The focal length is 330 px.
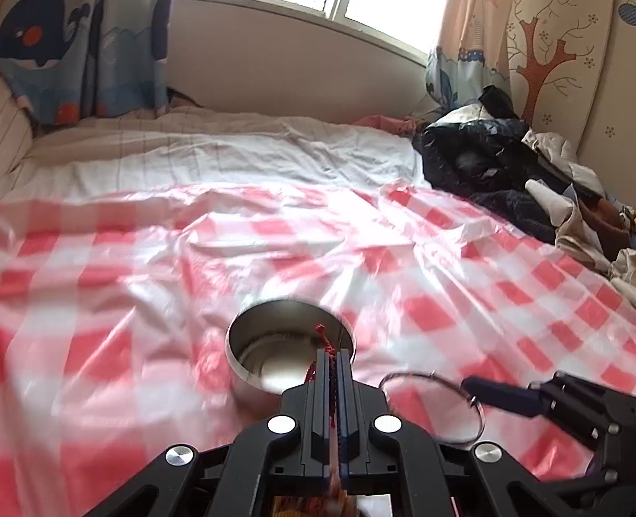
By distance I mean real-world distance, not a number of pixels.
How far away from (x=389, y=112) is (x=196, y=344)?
1288 mm

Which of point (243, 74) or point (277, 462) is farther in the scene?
point (243, 74)

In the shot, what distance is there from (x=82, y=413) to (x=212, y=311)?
0.169 metres

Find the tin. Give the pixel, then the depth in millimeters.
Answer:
(286, 351), 279 millimeters

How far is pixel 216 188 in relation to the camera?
501mm

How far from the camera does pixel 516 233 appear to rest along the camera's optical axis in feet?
1.965

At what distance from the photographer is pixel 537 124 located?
122.8cm

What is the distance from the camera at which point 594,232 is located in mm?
610

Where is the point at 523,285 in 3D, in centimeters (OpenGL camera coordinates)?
(34.1, -4.0, -46.7)

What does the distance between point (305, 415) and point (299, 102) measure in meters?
1.152

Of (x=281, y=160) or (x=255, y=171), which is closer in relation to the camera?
(x=255, y=171)

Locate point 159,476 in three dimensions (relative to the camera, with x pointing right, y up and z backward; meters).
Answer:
(-0.035, -0.047, -0.053)

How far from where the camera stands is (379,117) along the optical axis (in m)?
1.146

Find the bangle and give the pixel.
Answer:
(435, 409)

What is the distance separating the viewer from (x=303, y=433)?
0.076 m

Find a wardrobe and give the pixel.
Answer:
(621, 64)

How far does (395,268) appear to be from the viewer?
0.424m

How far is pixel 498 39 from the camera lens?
1.005 m

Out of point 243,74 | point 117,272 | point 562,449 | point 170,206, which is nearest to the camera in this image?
point 562,449

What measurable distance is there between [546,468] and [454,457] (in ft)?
0.809
